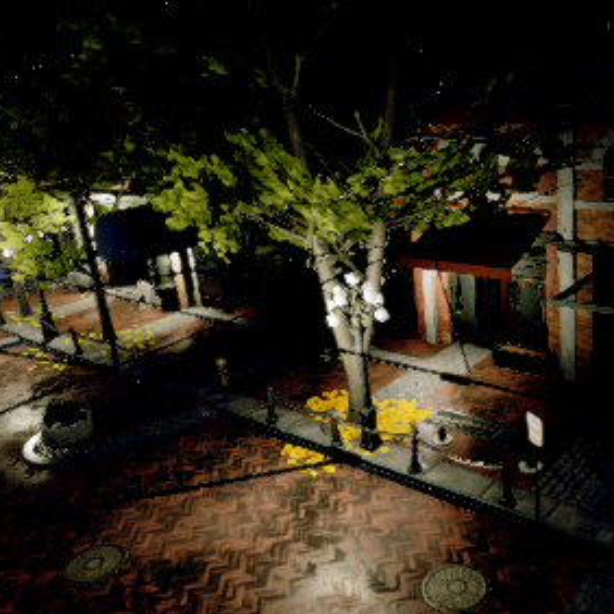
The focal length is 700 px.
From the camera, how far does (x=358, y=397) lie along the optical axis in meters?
14.9

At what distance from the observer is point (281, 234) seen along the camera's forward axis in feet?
47.5

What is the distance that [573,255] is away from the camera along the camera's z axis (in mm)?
14623

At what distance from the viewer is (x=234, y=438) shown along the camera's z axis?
15735 mm

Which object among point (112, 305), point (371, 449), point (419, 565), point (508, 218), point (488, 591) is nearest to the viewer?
point (488, 591)

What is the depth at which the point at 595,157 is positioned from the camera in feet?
45.1

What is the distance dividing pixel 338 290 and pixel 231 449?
175 inches

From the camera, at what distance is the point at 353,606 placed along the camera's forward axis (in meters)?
10.3

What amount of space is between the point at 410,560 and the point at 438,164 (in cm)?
718

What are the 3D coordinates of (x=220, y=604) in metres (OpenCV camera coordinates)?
(-1.19, 4.48, 10.84)

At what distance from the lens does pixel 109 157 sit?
12974mm

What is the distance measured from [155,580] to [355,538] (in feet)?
10.6

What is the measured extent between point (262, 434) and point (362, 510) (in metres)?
3.89

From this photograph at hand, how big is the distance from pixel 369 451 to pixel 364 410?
87 centimetres

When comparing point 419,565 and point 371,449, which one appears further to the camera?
point 371,449

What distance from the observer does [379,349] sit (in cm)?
1907

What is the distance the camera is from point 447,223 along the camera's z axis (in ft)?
43.4

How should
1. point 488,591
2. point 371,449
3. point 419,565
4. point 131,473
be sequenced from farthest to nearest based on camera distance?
point 131,473
point 371,449
point 419,565
point 488,591

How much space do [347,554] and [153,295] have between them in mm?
15317

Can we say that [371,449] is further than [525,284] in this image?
No

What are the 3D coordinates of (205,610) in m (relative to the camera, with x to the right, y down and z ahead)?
(-1.40, 4.53, 10.77)

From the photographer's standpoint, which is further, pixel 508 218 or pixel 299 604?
pixel 508 218

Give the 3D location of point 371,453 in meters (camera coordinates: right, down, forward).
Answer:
(1.38, 2.95, 13.91)
